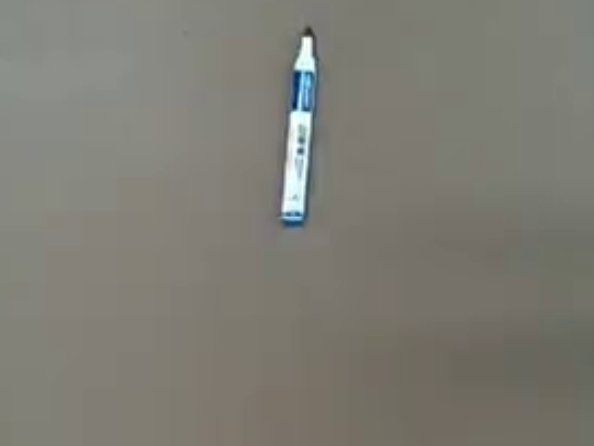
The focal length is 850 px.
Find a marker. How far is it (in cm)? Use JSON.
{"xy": [306, 66], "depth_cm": 58.5}
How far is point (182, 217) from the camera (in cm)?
61.0
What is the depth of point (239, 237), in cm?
61.1
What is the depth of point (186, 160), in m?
0.60
